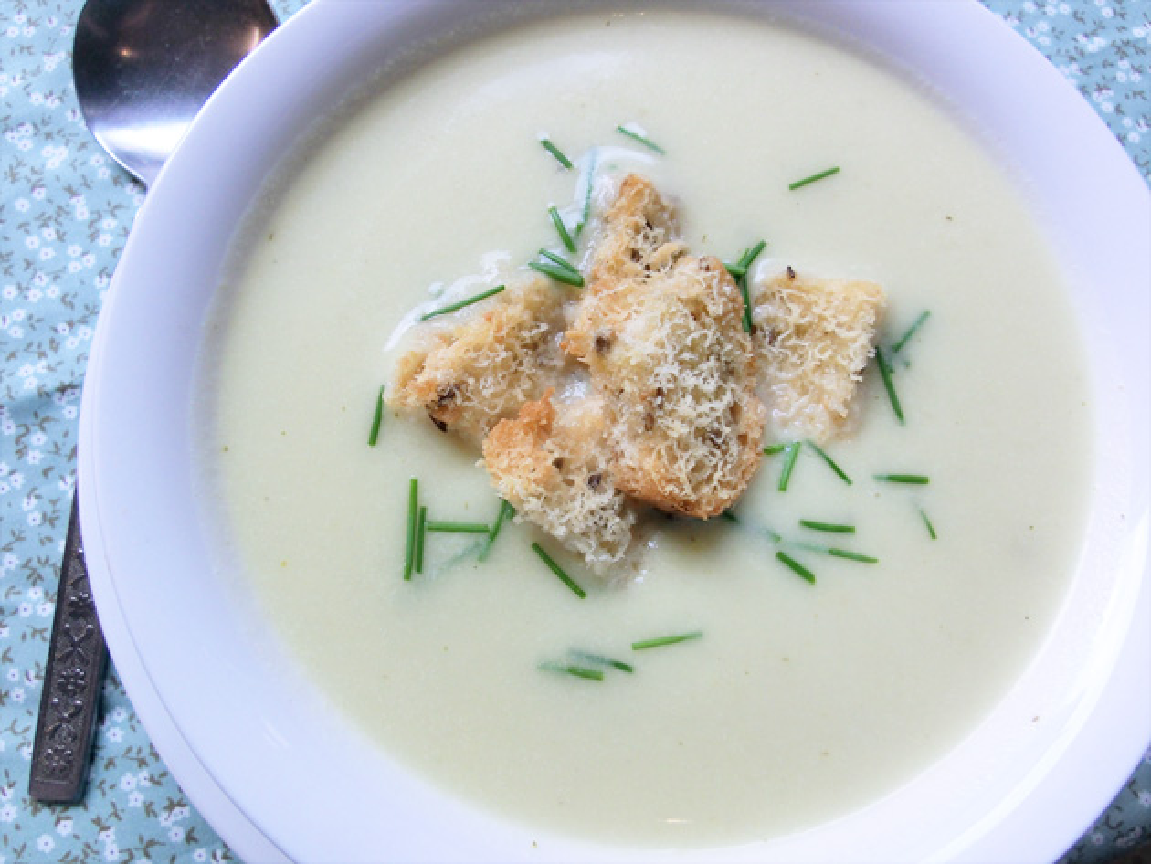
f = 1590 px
- Checking: how far is the green chive garnish at 411,525 from the spoon handle at 68,680 (centimeters)? Answer in JSON.
- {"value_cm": 8.7}
- Roughly how long would you say the green chive garnish at 411,525 is (centimeters)? Answer in JSON.
- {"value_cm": 2.0}
- What's the depth to the green chive garnish at 411,525 (centimeters)? Answer in JSON.
- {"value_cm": 32.0}
- Teleop here, how wide is the spoon handle at 68,680 so I can set the jaws (centimeters)? Answer in JSON.
- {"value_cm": 1.2}
